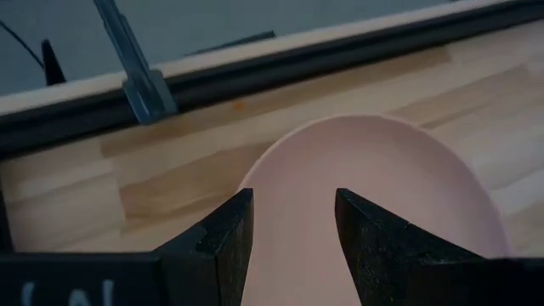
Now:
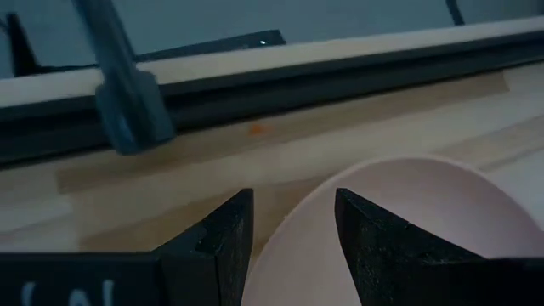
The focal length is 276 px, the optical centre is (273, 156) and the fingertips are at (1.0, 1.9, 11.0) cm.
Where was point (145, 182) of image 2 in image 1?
[160, 147]
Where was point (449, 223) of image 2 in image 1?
[391, 168]
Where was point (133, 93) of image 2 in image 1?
[148, 84]
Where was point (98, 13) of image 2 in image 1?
[123, 36]
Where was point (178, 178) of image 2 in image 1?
[183, 144]
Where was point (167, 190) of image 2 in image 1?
[175, 152]
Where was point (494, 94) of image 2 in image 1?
[437, 65]
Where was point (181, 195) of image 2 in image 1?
[186, 156]
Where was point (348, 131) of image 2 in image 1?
[311, 102]
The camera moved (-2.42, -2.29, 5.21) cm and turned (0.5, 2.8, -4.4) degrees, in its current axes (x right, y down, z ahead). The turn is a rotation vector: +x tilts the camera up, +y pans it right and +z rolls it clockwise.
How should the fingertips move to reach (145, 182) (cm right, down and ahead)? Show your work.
Match in image 1: (160, 147)
Lens distortion: small
With the camera's turn undone = (160, 147) rotated by (-0.5, -2.8, 4.4) degrees = (145, 140)
Shift in y = 140 - 182 = -42 px
Pixels from centre = 140 - 156 = -16 px
Depth = (focal length · move down - pixels from centre · move ahead) / shift = (276 · (-2.29) - (-16) · 5.21) / (-42) = (-632.04 - (-83.36)) / (-42) = -548.68 / (-42) = 13.1 cm
Right of the camera = (x - centre x) · depth / focal length = (145 - 273) · 13.1 / 276 = -6.1 cm
Down from the camera = (y - centre y) · depth / focal length = (182 - 156) · 13.1 / 276 = 1.2 cm
Offset = (right, down, depth) - fingertips = (-6.1, 1.2, 13.1) - (1.0, 1.9, 11.0) = (-7.1, -0.7, 2.1) cm
Between the fingers? no
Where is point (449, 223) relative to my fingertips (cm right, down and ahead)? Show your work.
Match in image 1: (391, 168)
Lens distortion: small
With the camera's turn undone = (391, 168) rotated by (-0.5, -2.8, 4.4) degrees = (374, 178)
Shift in x = 374 - 449 = -75 px
Pixels from centre = 374 - 273 = 101 px
Depth = (focal length · move right - pixels from centre · move ahead) / shift = (276 · (-2.42) - 101 · 5.21) / (-75) = (-667.92 - 526.21) / (-75) = -1194.13 / (-75) = 15.9 cm
Right of the camera ≈ 10.2 cm
Down from the camera ≈ 4.0 cm
Offset = (right, down, depth) - fingertips = (10.2, 4.0, 15.9) - (1.0, 1.9, 11.0) = (9.2, 2.1, 4.9) cm
Between the fingers? no
